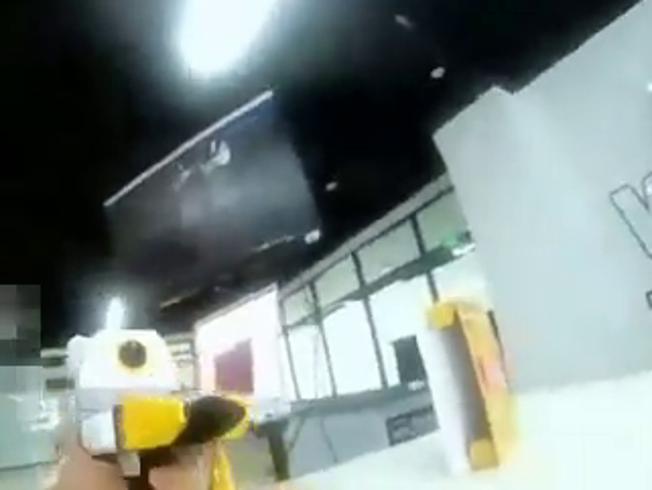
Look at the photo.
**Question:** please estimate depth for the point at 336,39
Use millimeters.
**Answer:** 2347 mm.

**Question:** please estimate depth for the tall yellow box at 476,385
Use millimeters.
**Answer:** 541 mm.

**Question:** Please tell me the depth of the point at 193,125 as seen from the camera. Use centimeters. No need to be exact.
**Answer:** 264 cm.

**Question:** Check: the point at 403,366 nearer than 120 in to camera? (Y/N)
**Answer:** N.

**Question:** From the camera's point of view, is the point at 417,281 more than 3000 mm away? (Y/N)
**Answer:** Y.

